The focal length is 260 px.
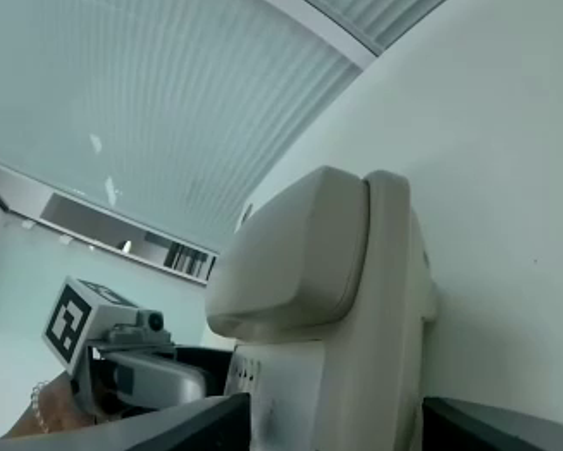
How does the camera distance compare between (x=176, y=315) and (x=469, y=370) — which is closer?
(x=469, y=370)

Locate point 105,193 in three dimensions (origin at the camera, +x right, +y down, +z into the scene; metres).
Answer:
(-0.667, -0.135, 0.937)

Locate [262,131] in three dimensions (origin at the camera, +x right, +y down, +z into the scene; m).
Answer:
(-0.043, -0.200, 0.557)

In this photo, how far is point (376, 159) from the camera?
0.753ft

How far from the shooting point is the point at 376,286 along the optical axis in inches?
2.43

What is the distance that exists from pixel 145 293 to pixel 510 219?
7.059 feet

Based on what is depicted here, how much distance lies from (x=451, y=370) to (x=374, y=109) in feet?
0.90

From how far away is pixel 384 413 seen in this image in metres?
0.05

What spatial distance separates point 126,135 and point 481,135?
76.9 cm

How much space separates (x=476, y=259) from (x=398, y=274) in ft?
0.25

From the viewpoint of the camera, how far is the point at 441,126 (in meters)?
0.17

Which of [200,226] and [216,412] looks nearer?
[216,412]

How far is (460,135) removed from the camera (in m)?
0.14

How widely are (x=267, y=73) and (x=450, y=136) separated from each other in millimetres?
385

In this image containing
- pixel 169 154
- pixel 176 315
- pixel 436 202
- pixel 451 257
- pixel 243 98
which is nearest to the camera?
pixel 451 257

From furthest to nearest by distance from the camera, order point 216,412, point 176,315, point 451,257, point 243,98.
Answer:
point 176,315 > point 243,98 > point 451,257 > point 216,412

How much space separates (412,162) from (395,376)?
169 millimetres

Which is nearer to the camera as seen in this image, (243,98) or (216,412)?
(216,412)

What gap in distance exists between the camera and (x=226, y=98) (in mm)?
511

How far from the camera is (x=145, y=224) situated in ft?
3.55

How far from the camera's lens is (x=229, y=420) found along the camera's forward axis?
71 mm

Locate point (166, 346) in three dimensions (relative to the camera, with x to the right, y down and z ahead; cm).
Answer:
(-11.2, 10.9, 22.4)

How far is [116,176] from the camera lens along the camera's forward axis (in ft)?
2.72
